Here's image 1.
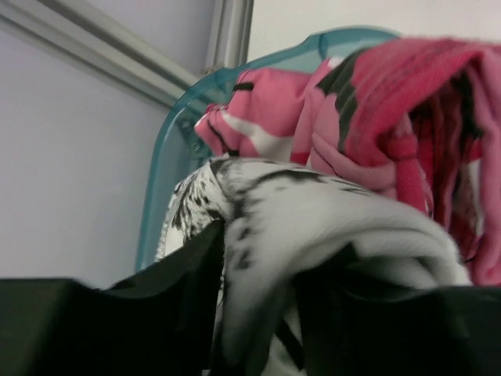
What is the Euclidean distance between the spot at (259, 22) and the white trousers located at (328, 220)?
37.5 centimetres
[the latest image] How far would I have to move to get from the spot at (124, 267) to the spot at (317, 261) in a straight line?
26.2 centimetres
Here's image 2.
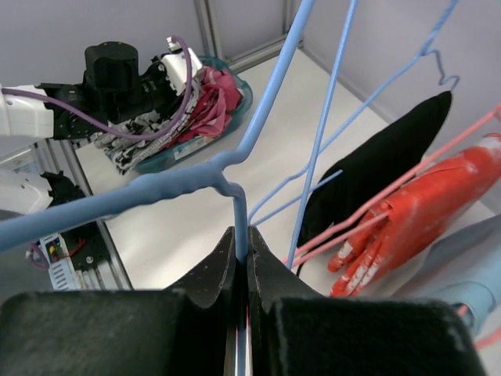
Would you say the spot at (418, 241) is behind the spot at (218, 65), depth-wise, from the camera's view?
no
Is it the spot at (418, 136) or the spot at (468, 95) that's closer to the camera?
the spot at (418, 136)
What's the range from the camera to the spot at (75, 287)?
59.3 centimetres
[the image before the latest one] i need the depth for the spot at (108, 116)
28.3 centimetres
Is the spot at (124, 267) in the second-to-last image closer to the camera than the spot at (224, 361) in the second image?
no
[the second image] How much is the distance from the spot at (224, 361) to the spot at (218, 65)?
81.7 centimetres
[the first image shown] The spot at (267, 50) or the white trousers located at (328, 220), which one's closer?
the white trousers located at (328, 220)
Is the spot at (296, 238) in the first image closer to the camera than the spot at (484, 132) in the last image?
yes
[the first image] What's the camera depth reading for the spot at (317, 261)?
8.3 centimetres
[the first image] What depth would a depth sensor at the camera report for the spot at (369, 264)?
8.0 centimetres
